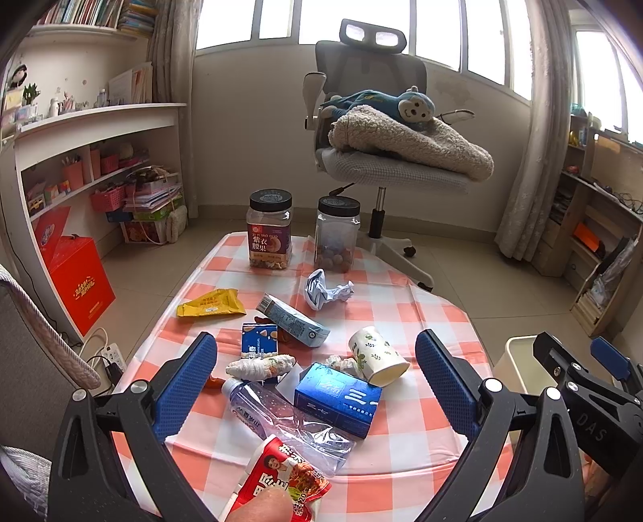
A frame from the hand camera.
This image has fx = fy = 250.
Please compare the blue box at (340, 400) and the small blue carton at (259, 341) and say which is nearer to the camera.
blue box

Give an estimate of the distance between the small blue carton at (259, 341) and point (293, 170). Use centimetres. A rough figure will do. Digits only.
118

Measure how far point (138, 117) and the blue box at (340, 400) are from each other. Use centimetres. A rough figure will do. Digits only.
124

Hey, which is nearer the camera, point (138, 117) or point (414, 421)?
point (414, 421)

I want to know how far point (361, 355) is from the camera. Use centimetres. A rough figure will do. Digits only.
33

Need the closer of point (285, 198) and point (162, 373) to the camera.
point (162, 373)

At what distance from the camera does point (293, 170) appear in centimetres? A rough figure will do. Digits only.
133

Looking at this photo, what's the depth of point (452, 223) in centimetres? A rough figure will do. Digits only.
144

